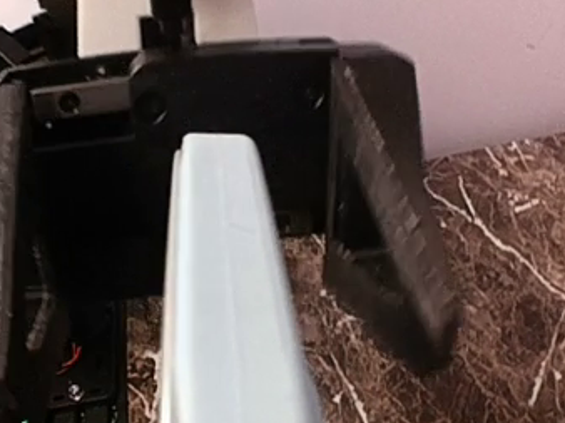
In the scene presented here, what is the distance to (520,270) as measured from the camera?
0.54 meters

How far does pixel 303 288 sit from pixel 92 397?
22.3cm

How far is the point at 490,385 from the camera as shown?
43.1 centimetres

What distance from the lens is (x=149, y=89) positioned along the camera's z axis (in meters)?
0.14

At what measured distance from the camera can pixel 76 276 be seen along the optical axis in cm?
15.5

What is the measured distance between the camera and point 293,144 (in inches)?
6.04

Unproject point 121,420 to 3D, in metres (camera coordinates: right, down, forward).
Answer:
(-0.133, 0.173, 0.441)

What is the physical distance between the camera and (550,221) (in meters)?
0.59

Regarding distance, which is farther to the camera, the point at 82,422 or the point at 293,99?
the point at 82,422

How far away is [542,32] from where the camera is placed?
71.1 cm

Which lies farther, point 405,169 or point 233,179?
point 405,169

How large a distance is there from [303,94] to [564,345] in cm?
41.3

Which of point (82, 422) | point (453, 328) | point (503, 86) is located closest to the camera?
point (453, 328)

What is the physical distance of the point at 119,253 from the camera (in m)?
0.15

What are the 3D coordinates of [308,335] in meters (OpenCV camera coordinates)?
(0.024, 0.109, 0.500)

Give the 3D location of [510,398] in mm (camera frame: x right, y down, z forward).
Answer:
(186, 143, 418)

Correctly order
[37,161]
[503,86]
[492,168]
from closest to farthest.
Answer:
[37,161], [492,168], [503,86]

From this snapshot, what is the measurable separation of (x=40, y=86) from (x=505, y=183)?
61.0cm

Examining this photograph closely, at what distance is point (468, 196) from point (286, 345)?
2.044 feet

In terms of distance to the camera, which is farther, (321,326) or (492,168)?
(492,168)

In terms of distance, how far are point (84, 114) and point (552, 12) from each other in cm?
74.0

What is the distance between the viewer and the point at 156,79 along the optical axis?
0.14 metres

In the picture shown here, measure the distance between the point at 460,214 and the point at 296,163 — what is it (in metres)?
0.50
